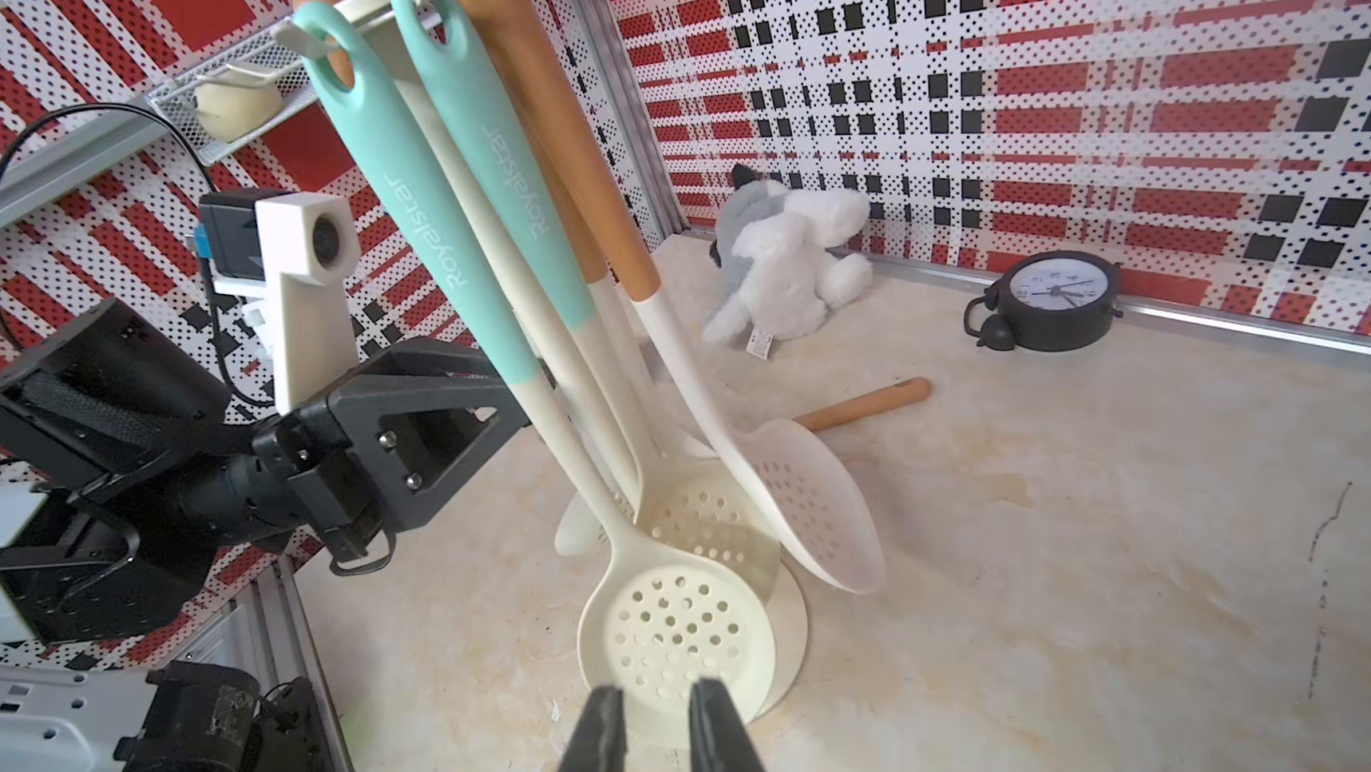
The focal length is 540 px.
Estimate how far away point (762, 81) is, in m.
0.647
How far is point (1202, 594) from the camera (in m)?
0.333
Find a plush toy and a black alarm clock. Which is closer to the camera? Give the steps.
Plush toy: at (786, 280), depth ≈ 56.4 cm
Black alarm clock: at (1053, 296), depth ≈ 47.7 cm
Comparison: 47.7 < 56.4
Closer to the camera: black alarm clock
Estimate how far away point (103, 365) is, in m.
0.224
